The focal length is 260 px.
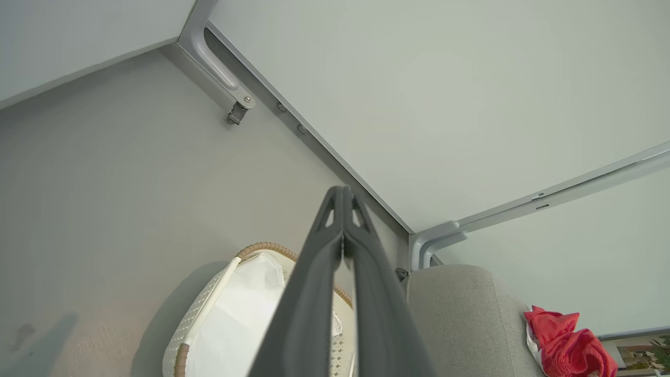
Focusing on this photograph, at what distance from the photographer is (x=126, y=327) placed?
0.356 meters

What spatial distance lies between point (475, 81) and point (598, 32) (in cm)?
23.5

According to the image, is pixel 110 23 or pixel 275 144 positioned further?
pixel 275 144

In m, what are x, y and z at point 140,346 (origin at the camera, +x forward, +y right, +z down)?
(0.358, -0.285, 0.246)

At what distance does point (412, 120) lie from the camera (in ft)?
2.235

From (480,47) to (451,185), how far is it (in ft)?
1.284

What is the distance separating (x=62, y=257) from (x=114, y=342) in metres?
0.140

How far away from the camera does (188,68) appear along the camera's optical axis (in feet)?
2.041

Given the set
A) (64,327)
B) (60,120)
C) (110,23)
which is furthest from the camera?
(60,120)

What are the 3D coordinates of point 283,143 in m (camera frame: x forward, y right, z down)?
(0.761, -0.150, -0.109)

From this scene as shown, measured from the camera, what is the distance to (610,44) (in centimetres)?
47.7

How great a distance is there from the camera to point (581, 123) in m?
0.589

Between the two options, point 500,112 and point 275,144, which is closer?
point 500,112

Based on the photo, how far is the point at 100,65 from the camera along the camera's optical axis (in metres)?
0.402

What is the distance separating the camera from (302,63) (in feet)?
2.122

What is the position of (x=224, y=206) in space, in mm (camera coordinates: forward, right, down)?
(546, -236, 58)

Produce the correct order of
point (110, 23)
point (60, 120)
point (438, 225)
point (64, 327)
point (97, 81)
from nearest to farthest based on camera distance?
point (64, 327), point (110, 23), point (60, 120), point (97, 81), point (438, 225)

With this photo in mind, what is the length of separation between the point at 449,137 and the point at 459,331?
1.538 ft

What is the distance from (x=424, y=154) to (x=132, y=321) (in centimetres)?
73.0

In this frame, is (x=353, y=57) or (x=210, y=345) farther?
(x=353, y=57)

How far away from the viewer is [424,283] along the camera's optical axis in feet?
2.250

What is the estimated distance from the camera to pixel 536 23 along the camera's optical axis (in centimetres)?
48.9

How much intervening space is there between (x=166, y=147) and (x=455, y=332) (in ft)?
2.362
